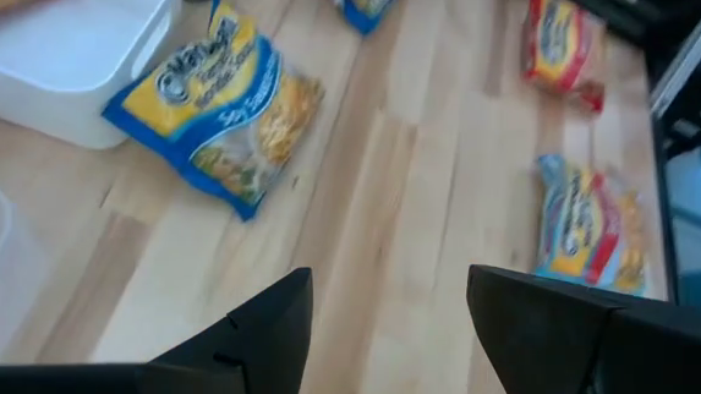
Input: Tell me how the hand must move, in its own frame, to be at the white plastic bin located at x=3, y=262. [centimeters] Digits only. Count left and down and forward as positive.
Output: (22.5, 5.2, 11.9)
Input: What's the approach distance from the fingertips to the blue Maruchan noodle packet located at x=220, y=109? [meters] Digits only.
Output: 0.184
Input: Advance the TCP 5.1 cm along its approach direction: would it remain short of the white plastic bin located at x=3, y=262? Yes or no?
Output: yes
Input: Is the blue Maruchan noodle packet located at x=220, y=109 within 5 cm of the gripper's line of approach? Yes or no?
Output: no
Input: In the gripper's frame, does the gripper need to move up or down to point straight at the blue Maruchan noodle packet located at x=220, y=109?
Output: up
